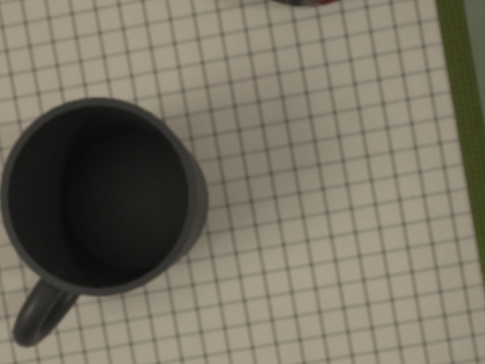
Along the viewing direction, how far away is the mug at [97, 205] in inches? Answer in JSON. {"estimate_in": 11.6}
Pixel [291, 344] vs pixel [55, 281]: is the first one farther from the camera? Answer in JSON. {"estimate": true}
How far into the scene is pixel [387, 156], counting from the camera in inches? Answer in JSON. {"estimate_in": 11.8}
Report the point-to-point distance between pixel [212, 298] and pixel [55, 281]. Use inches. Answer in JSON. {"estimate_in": 3.8}
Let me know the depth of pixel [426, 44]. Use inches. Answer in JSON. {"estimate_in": 11.9}
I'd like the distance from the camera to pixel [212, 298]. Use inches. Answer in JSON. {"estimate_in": 11.7}
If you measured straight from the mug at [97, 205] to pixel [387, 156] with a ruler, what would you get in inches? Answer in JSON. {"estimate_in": 5.6}
